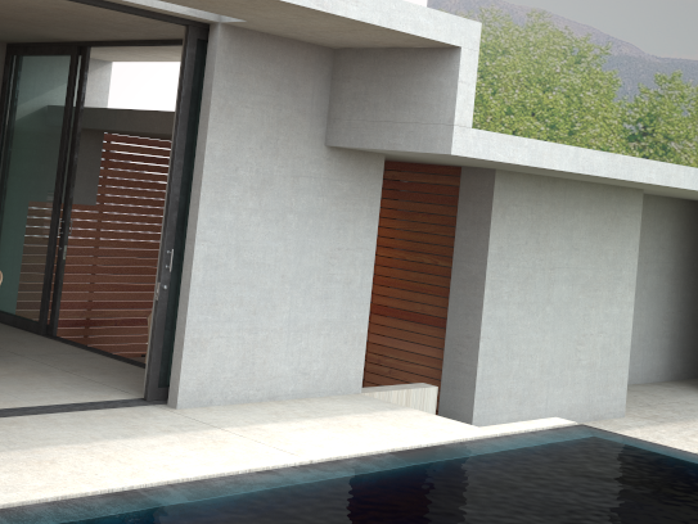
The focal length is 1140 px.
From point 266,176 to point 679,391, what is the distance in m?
10.4

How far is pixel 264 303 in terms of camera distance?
405 inches

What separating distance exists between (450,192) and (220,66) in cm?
451

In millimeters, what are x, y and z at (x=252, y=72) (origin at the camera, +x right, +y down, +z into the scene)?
(-845, -1654, 9826)

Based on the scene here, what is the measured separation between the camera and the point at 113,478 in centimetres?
744

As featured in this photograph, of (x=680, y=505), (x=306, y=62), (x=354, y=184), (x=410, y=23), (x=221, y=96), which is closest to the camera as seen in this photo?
(x=680, y=505)

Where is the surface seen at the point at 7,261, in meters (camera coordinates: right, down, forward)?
(-3.94, -0.01, 13.09)

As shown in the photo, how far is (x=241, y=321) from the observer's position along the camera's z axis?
1011 cm

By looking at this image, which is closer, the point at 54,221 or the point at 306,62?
the point at 306,62

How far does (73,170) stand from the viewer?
40.5 feet

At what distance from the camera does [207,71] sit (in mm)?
9569

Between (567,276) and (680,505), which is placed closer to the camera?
(680,505)

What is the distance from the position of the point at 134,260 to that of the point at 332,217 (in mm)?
5608

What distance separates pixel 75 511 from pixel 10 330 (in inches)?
249

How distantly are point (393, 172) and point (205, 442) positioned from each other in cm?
602

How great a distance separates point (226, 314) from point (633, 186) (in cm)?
646

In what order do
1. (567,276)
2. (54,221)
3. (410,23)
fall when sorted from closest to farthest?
(410,23), (54,221), (567,276)

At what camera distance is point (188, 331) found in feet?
31.8

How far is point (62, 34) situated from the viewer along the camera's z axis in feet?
38.2

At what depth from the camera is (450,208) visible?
13.3 meters

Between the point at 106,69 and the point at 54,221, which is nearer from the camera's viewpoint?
the point at 54,221

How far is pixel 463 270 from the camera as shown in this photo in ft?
42.3

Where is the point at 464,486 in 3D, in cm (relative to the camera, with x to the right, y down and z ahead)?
(81, 155, 830)
